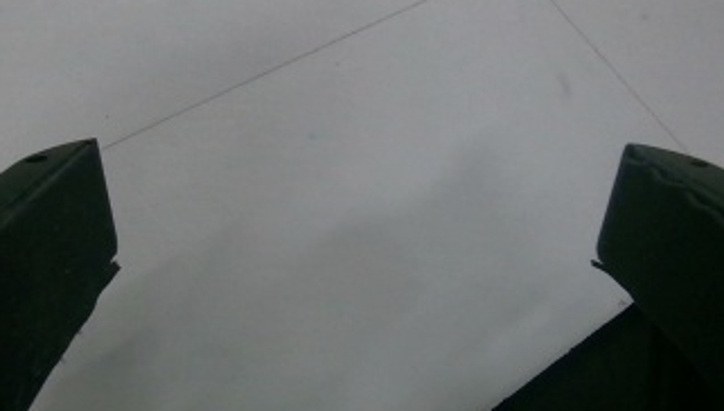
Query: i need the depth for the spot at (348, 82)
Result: approximately 14.5 centimeters
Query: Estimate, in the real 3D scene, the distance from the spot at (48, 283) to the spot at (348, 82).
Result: approximately 10.1 centimeters
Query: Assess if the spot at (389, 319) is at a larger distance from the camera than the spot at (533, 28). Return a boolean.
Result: false
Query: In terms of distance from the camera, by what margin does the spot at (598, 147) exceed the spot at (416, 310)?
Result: approximately 2.6 centimeters
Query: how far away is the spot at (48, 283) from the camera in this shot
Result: approximately 6.6 centimeters
